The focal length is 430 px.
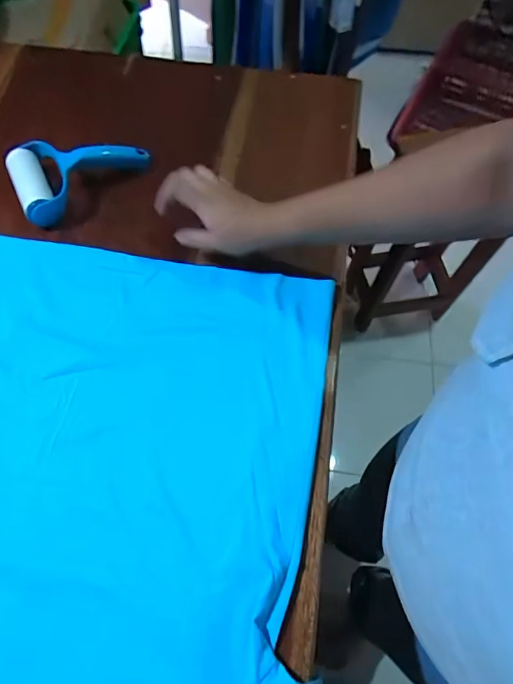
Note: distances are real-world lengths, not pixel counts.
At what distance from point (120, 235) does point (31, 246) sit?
128 mm

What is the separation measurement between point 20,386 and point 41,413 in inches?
1.69

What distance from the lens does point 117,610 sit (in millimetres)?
367

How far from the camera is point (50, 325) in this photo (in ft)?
1.671

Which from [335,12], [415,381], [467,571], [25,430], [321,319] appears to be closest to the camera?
[467,571]

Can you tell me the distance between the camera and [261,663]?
0.350 metres

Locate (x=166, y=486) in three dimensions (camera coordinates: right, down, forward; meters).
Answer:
(-0.098, 0.156, 0.444)

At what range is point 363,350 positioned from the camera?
153.2cm

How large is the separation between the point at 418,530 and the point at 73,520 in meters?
0.319

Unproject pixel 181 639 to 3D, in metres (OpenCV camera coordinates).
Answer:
(-0.068, 0.269, 0.360)

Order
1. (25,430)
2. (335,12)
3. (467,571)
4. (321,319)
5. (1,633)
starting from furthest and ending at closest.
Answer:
(335,12)
(321,319)
(25,430)
(1,633)
(467,571)

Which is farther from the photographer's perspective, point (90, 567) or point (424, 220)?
point (424, 220)

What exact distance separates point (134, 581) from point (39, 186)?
50.4 cm

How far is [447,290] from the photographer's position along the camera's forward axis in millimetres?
1465

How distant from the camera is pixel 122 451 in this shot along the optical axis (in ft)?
1.503

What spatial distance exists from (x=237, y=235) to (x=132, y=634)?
431 mm

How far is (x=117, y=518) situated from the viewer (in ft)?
1.363

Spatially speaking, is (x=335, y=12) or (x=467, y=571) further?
(x=335, y=12)

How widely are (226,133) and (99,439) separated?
24.02 inches

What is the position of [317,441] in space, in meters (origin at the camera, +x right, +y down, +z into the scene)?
(0.062, 0.109, 0.465)

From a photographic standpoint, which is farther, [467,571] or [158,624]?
[158,624]

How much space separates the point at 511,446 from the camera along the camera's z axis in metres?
0.209

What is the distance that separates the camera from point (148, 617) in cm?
36.7
